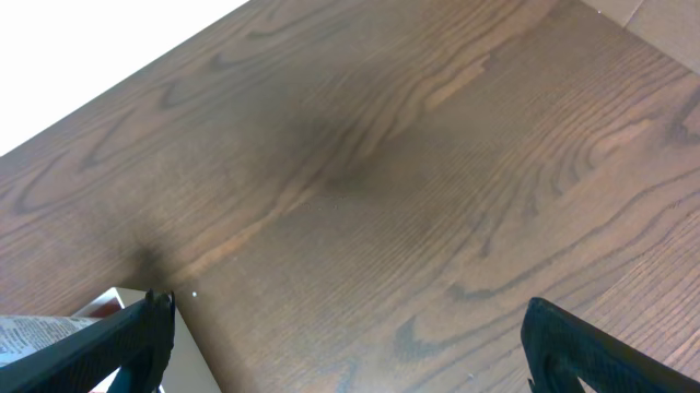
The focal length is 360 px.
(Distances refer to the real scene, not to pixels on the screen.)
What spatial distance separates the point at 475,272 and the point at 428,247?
0.182 ft

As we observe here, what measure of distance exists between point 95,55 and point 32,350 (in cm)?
42.2

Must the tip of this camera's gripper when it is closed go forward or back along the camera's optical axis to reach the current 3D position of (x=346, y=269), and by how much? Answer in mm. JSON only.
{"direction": "forward", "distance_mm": 304}

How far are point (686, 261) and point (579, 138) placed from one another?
164 millimetres

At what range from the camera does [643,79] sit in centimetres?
43.5

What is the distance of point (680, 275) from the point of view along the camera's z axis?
35.3 centimetres

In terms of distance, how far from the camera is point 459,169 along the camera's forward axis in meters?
0.42

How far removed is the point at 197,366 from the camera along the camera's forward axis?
363 mm

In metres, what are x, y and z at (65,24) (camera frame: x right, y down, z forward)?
(-0.363, -0.220, 0.453)

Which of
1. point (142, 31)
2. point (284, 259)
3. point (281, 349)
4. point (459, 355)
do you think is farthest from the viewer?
point (142, 31)

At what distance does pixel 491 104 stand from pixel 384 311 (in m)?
0.29

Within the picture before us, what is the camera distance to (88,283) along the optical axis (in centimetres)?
43.0

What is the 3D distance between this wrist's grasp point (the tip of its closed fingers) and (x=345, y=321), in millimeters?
301

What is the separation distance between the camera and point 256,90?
504mm

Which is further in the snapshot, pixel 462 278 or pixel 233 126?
pixel 233 126

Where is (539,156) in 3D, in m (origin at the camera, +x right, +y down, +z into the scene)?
(0.228, -0.045, 0.417)

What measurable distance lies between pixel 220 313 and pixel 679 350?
0.46 metres

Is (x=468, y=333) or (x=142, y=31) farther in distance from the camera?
(x=142, y=31)

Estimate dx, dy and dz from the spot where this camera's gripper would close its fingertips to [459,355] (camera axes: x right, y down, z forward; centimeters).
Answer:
(11.3, 12.6, 25.8)

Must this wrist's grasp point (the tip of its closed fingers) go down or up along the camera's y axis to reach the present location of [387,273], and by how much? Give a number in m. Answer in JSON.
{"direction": "down", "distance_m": 0.052}

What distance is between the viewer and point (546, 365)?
0.278 ft

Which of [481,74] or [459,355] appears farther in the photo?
[481,74]

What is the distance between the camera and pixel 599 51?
17.99 inches

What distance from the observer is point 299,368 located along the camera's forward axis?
36.8 centimetres

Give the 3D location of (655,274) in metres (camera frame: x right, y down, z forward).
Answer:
(0.313, 0.081, 0.356)

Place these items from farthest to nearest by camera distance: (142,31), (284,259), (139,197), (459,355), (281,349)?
(142,31) > (139,197) > (284,259) > (281,349) > (459,355)

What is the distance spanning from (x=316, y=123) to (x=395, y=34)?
18.0 centimetres
